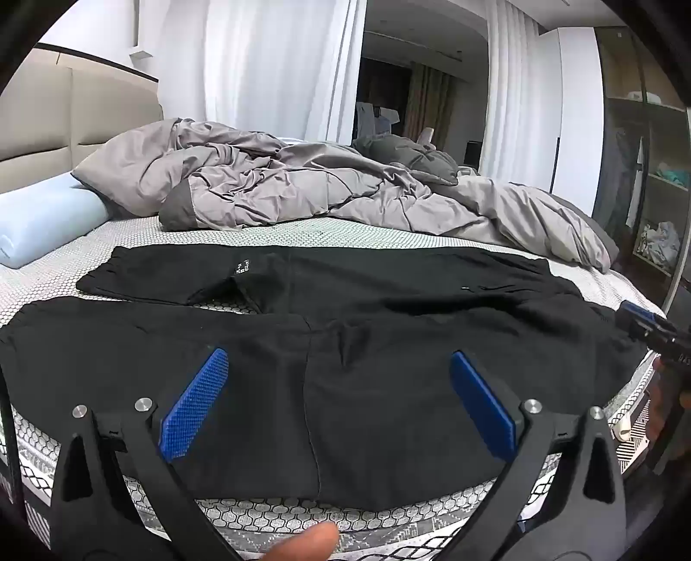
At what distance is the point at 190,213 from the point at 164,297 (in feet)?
1.283

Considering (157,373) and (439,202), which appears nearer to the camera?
(157,373)

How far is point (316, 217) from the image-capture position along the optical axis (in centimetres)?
82.1

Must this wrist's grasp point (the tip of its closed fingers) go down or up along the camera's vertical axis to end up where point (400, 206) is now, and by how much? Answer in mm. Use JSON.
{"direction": "up", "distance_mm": 254}

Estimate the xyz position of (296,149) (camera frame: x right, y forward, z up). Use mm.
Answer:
(-155, 936, 490)

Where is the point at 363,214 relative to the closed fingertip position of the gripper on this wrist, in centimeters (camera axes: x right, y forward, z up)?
(8.2, 66.6, 22.8)

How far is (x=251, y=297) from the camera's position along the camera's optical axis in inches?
11.89

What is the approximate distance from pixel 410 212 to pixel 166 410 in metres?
0.786

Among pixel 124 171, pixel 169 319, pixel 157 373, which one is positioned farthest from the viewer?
pixel 124 171

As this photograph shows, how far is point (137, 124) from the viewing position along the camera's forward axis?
0.965 meters

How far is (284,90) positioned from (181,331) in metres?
2.152

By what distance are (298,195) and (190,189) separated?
0.336 m

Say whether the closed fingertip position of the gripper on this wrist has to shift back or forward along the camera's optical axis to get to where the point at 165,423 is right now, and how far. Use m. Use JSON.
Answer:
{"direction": "back", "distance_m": 0.075}

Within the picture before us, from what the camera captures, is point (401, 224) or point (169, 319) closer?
point (169, 319)

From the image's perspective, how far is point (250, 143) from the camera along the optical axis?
913 mm

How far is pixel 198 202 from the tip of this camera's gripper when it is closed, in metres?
0.675

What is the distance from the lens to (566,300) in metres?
0.330

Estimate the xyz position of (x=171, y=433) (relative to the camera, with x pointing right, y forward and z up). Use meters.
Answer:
(-0.047, 0.056, -0.044)

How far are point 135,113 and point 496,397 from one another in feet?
5.596

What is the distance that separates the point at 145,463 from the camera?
39mm

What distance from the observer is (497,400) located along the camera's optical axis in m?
0.067

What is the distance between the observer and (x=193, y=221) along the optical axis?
62.1 centimetres

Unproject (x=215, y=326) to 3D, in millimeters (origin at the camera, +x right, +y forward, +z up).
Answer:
(-130, 261, -51)

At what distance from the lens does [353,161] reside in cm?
90.1

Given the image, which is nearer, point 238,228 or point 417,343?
point 417,343

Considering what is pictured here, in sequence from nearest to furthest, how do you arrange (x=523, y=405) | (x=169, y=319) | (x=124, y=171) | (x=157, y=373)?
(x=523, y=405)
(x=157, y=373)
(x=169, y=319)
(x=124, y=171)
